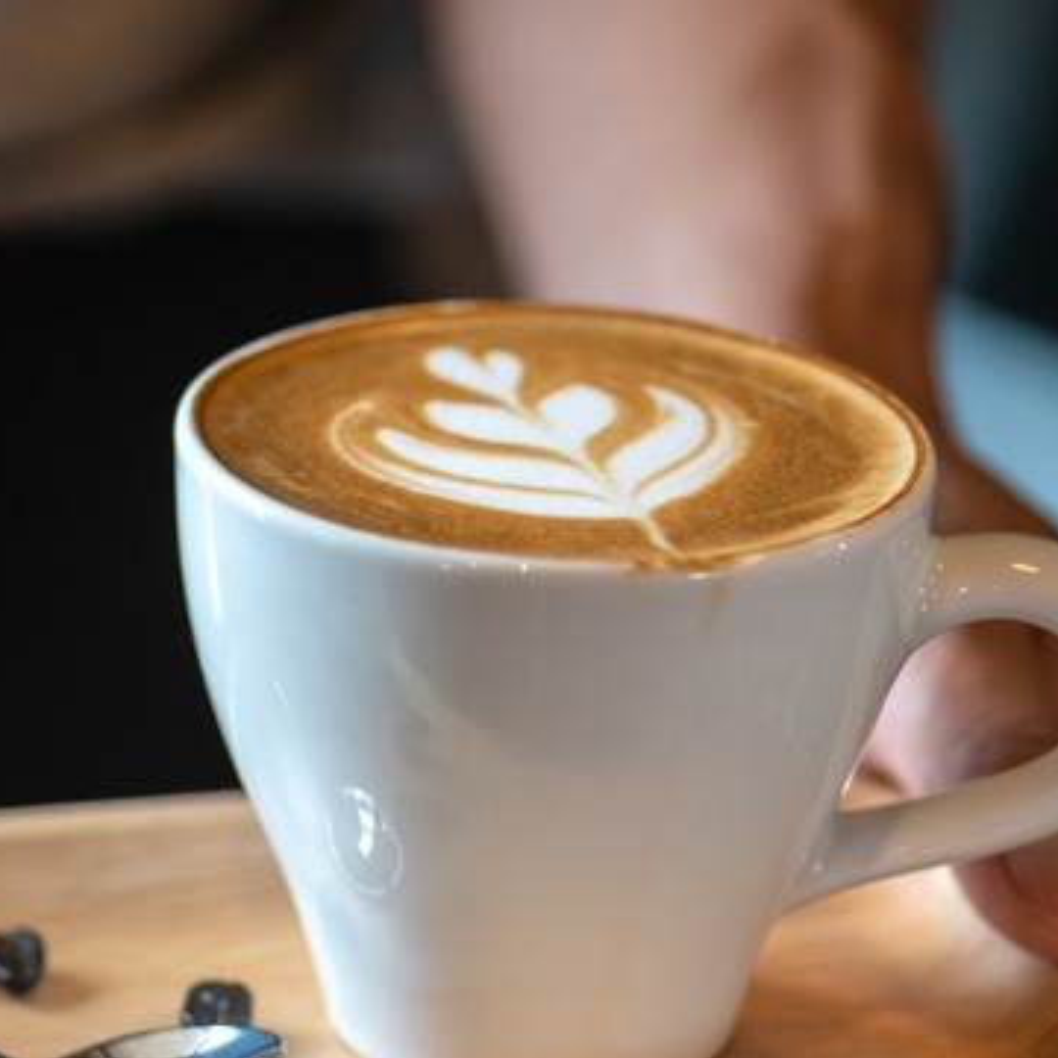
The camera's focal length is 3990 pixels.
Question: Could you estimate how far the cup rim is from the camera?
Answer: 0.441 meters

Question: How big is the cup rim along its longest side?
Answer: 0.088 meters

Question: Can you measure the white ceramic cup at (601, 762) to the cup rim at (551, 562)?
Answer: 0.026 meters

